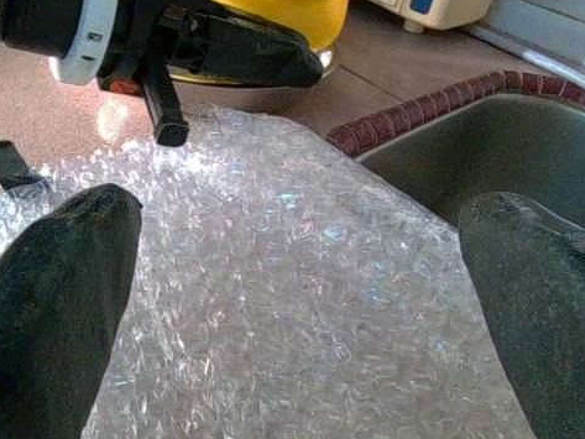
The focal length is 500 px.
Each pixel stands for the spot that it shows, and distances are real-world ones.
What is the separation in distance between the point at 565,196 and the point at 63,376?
18.80 inches

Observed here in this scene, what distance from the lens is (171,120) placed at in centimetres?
18.5

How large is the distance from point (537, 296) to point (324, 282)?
8.1 cm

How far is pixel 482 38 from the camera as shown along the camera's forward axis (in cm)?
48.4

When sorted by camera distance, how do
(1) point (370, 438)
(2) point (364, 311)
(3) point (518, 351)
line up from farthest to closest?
1. (2) point (364, 311)
2. (1) point (370, 438)
3. (3) point (518, 351)

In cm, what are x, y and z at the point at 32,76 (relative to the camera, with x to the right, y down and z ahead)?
(-15.2, -8.4, 27.4)

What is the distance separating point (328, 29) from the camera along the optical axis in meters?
0.28

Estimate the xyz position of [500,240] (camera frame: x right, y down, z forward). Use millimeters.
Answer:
(36, 4, 88)

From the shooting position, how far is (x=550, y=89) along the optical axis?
1.425 ft

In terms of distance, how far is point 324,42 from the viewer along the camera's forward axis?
0.28 metres

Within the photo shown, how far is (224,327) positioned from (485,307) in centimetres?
7.0

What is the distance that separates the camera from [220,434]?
0.379 ft

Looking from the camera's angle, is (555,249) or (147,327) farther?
(147,327)

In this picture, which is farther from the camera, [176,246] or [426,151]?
[426,151]

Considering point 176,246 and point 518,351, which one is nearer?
point 518,351

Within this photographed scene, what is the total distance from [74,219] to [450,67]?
39.8cm

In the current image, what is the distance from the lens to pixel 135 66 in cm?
20.4

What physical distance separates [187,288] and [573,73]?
0.43 metres

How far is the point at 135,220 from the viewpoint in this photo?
3.86 inches

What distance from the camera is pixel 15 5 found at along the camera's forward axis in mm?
165

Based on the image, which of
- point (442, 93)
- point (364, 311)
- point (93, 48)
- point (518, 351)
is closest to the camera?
point (518, 351)

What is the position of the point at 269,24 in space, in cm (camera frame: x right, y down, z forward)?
(-1.2, -9.9, 24.2)

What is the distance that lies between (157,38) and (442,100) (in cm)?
23.6
